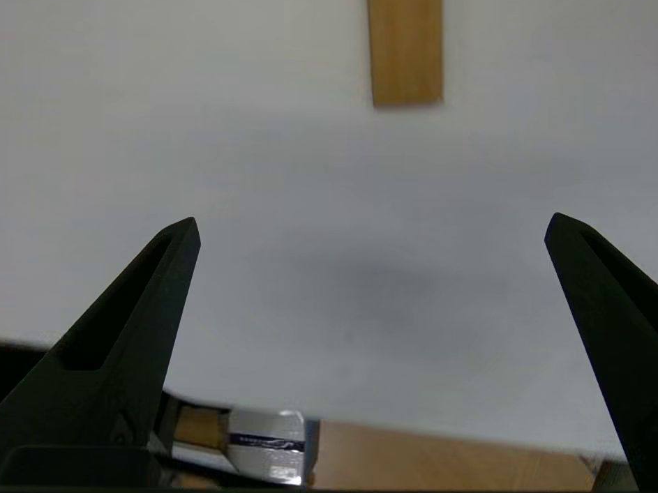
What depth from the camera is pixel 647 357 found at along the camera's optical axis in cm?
8.1

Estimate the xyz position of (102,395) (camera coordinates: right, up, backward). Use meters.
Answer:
(-0.036, -0.024, -0.072)

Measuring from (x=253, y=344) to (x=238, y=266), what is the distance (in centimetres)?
5.2

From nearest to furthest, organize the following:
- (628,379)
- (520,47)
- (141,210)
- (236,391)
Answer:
(628,379)
(520,47)
(141,210)
(236,391)

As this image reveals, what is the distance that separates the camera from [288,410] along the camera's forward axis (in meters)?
0.29

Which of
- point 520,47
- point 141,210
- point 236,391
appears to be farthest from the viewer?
point 236,391

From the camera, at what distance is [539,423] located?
0.29 metres

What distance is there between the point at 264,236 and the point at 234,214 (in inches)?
0.83

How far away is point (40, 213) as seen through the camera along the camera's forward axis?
261 mm

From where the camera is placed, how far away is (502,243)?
0.834ft

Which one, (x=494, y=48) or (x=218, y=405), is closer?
(x=494, y=48)

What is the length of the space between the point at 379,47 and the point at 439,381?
0.647 feet

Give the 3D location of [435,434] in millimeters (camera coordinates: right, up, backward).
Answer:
(69, -123, -292)

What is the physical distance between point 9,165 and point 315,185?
174mm

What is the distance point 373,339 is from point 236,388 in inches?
3.71

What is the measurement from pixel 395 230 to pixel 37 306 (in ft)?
0.74

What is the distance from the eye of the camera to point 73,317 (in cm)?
27.9

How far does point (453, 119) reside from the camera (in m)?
0.24

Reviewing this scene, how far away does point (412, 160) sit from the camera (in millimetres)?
243

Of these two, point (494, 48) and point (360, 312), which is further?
point (360, 312)

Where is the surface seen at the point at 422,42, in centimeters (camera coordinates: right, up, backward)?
(4.6, 10.0, -21.9)

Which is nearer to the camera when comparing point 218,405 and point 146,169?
point 146,169

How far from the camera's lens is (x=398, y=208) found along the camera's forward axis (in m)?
0.25
